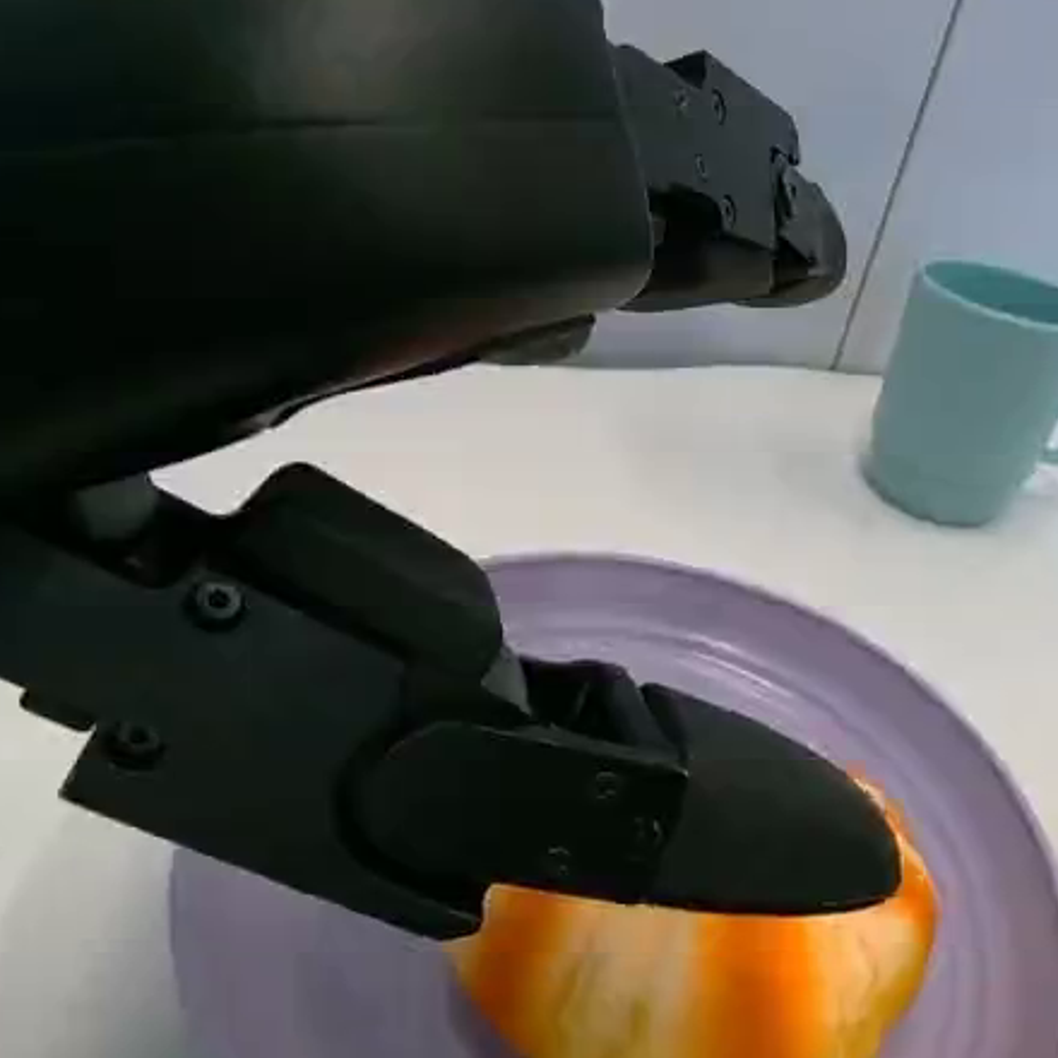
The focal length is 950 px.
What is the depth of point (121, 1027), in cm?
18.0
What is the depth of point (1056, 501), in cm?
45.8
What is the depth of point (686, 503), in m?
0.385
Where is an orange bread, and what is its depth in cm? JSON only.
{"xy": [631, 1003], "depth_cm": 16.4}
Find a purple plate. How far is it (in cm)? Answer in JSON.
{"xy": [313, 1003], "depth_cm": 18.4}
